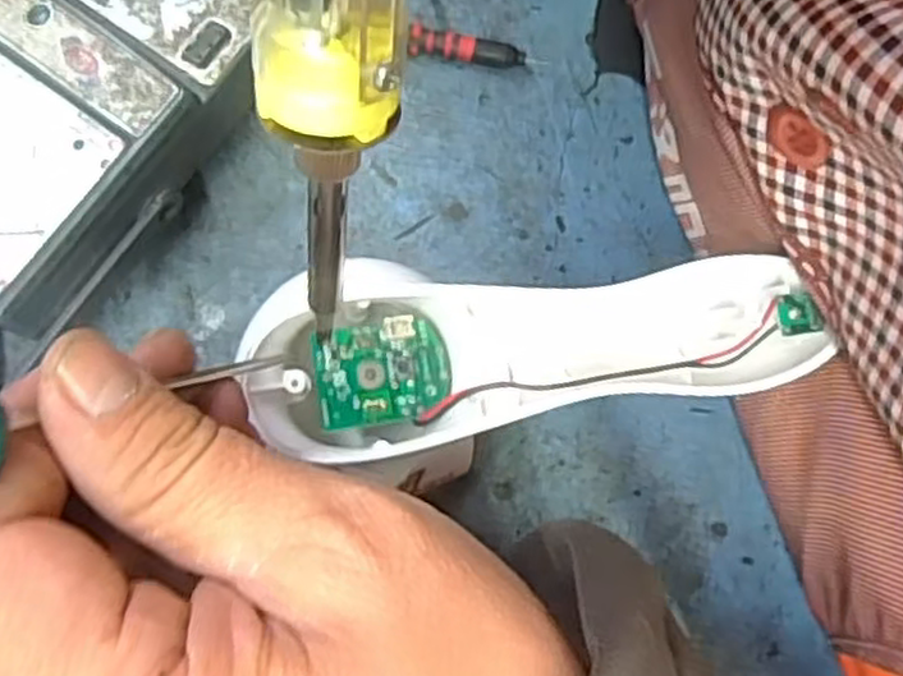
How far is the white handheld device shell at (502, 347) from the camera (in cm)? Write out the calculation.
Opposite edges: (245, 397), (813, 306)
Physical size ≈ 16.3 cm
Size in pixels = √((813 - 245)² + (397 - 306)²) = 575 px
Focal length ≈ 900 px
Depth = focal length · physical size / size in pixels = 900 · 16.3 / 575 = 25.5 cm
